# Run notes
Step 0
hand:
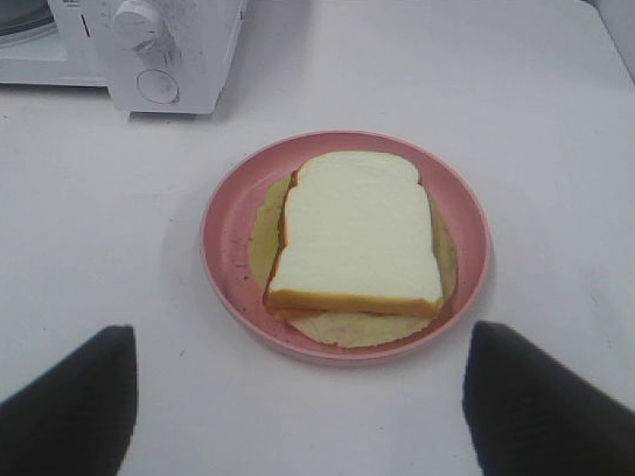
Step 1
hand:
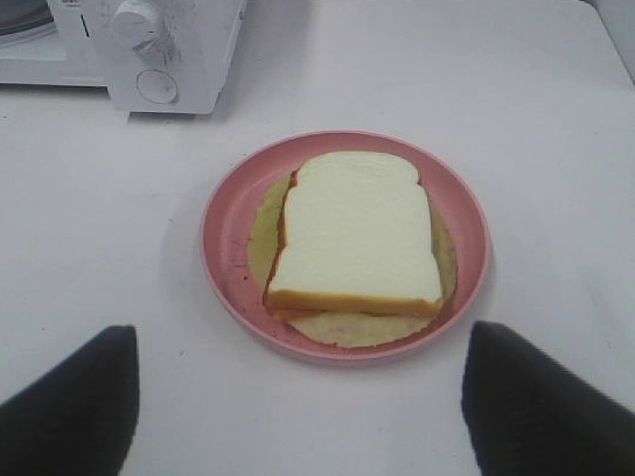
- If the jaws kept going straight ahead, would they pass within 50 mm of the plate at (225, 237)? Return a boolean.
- False
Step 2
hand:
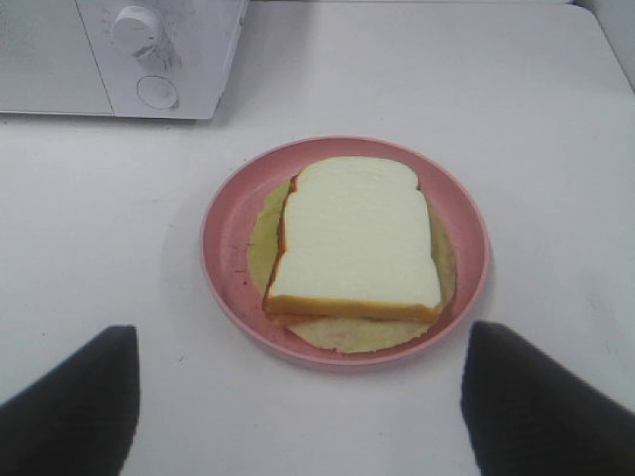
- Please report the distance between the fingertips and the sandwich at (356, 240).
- Approximately 278 mm.
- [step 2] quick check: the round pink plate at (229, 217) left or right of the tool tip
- Left.
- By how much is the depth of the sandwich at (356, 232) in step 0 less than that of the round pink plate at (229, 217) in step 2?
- 63 mm.
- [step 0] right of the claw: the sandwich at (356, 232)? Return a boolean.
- True
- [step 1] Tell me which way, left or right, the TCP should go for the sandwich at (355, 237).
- Right.
